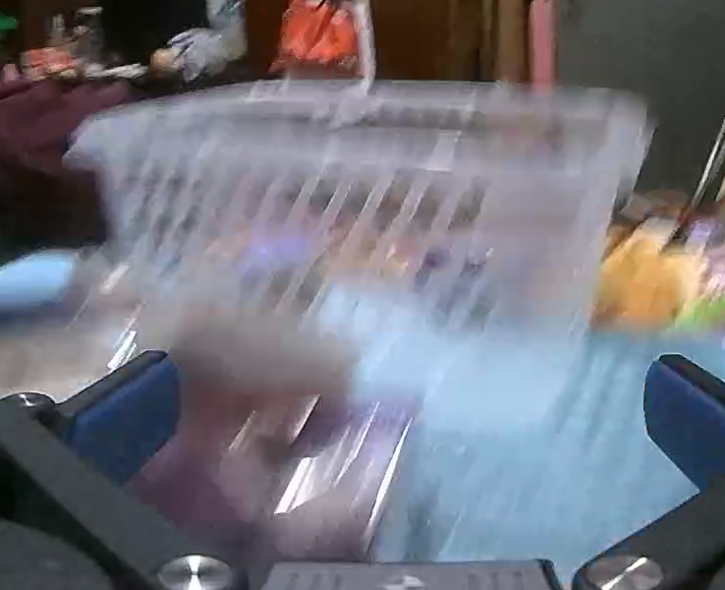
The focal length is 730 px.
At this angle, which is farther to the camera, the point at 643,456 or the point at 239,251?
the point at 239,251

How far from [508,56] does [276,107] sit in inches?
90.34

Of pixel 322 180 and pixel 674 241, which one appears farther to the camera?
pixel 674 241

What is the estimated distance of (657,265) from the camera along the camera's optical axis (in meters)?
1.136

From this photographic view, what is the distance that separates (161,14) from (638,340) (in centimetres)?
299.3

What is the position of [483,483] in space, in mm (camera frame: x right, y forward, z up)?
(48, 291, -78)

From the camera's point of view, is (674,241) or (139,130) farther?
(674,241)

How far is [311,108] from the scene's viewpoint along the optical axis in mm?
497

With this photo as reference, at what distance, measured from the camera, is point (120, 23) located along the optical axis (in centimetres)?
300.6

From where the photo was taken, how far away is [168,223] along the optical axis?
0.370 meters

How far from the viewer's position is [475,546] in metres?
0.254

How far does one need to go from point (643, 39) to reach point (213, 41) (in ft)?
5.417

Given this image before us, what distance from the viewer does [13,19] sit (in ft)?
9.352

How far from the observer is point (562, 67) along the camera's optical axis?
253.8cm

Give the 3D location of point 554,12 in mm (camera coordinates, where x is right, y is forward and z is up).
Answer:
(701, 2473, 1025)

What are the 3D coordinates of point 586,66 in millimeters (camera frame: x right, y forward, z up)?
(824, 2507, 828)

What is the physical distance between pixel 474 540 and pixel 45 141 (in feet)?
3.336

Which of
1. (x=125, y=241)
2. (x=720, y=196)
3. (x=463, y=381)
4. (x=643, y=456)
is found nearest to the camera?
(x=643, y=456)

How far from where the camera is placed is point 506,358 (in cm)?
32.2

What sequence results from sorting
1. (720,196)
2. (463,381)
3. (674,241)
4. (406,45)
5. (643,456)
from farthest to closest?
(406,45), (720,196), (674,241), (463,381), (643,456)

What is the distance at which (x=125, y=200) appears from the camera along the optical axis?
1.254 ft

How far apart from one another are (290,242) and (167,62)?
273.5 cm

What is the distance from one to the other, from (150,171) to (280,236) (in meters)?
0.085
